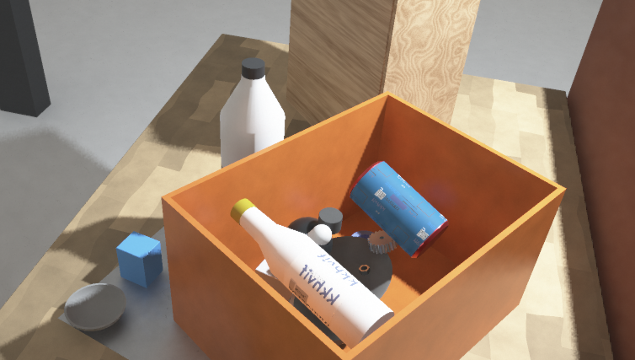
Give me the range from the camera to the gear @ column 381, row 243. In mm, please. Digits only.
836
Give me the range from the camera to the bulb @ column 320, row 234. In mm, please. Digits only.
778
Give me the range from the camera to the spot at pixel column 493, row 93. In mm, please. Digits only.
1434
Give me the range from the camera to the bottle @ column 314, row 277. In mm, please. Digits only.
691
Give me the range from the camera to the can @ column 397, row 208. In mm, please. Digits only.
797
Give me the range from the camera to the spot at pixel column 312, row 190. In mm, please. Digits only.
940
